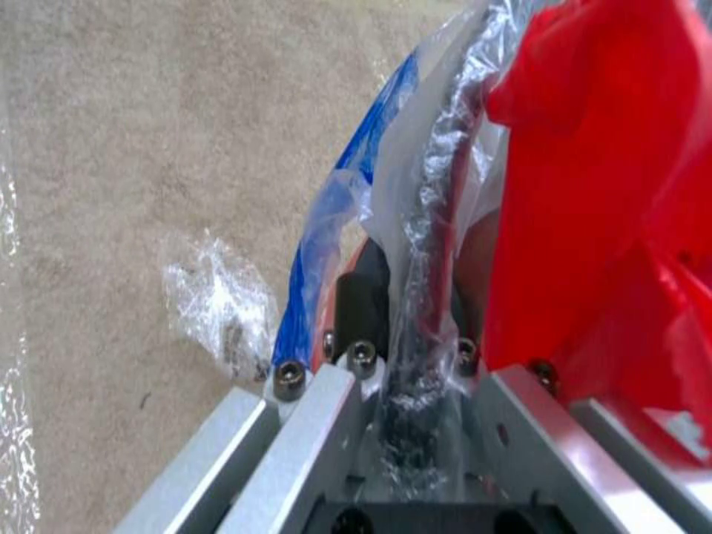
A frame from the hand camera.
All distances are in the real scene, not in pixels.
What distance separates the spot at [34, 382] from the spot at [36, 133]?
21.6 centimeters
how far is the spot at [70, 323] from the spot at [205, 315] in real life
13.1 centimeters
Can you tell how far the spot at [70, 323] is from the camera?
36.6 centimeters
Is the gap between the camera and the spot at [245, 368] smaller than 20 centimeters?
nope
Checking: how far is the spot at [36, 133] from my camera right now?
40.9 centimeters
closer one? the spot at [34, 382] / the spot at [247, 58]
the spot at [34, 382]
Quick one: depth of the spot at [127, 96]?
46.7 centimeters
